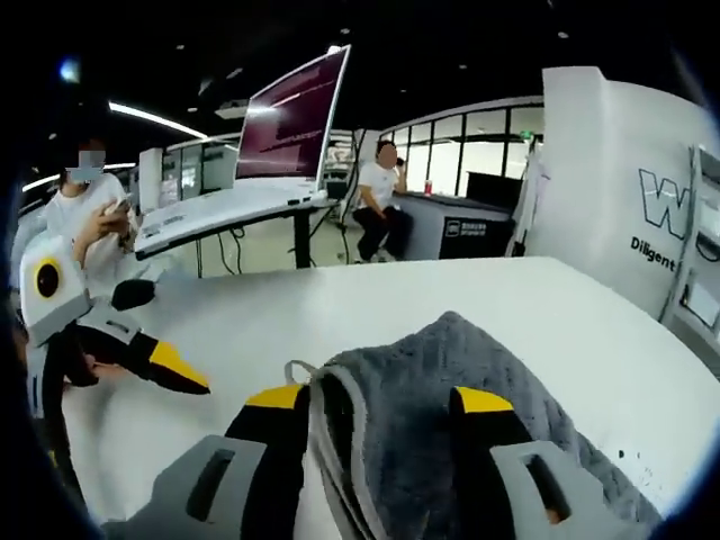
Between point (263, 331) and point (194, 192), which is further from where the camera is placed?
point (194, 192)

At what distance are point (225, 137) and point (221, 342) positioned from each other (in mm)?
5731

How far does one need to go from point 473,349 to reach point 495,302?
241 mm

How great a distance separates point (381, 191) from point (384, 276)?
1939mm

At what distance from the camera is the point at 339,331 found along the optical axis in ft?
0.885

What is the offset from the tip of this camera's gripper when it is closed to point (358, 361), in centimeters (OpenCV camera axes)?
(-2.0, -0.6, 0.7)

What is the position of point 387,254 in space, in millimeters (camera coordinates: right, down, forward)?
(150, -233, 2349)

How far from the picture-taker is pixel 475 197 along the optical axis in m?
3.093

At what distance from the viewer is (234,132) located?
385.9cm

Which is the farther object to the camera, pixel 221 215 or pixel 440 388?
pixel 221 215

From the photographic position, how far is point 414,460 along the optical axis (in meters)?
0.104

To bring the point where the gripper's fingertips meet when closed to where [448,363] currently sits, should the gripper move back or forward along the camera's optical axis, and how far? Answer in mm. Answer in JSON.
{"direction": "forward", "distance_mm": 22}

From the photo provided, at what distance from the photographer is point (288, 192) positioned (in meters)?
0.301

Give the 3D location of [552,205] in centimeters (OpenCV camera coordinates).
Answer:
(168.4, -68.2, 166.4)

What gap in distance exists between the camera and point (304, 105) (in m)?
0.291

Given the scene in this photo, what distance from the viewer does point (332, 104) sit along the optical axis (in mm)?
261

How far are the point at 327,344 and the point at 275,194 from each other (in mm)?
223

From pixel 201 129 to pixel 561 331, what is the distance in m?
6.185

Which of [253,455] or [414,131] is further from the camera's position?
[414,131]

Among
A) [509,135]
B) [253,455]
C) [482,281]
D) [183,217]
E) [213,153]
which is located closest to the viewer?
[253,455]

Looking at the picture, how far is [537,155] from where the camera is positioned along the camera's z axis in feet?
5.250

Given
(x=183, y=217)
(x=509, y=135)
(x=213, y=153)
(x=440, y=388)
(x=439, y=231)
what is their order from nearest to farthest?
(x=440, y=388), (x=183, y=217), (x=439, y=231), (x=509, y=135), (x=213, y=153)

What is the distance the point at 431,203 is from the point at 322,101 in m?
1.770

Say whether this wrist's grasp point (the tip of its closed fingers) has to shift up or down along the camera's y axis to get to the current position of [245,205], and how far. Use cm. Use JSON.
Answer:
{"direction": "up", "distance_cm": 14.6}

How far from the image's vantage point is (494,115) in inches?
104.07

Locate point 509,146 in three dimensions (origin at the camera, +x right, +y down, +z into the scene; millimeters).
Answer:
(1946, -1877, 2587)

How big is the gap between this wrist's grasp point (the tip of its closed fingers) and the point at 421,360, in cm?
3.3
